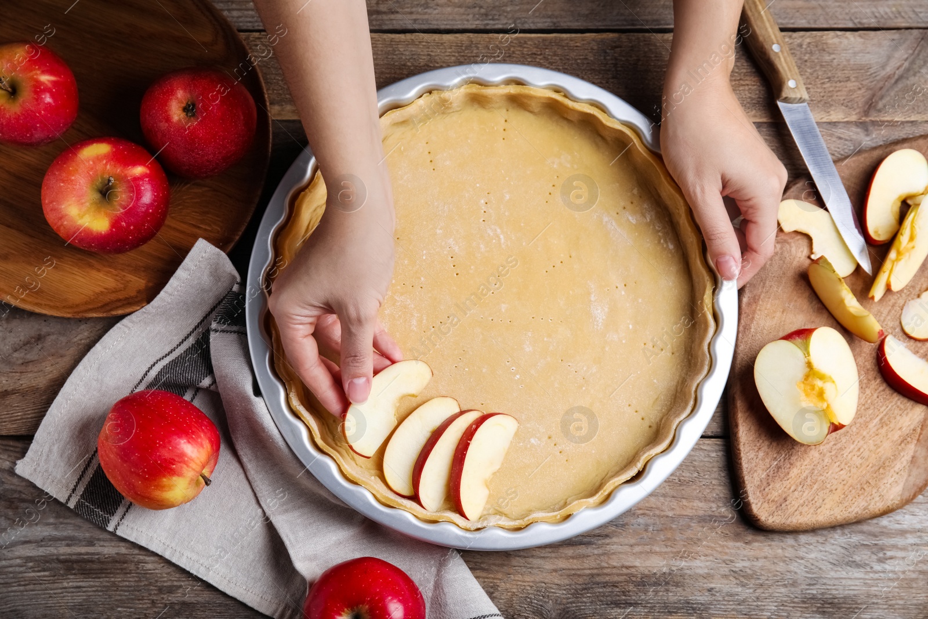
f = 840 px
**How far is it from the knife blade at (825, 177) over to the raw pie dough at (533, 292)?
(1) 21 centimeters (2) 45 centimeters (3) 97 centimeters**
1

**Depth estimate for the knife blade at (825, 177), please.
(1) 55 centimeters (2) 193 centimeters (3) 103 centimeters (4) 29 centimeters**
1

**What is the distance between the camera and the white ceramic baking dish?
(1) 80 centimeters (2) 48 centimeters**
2

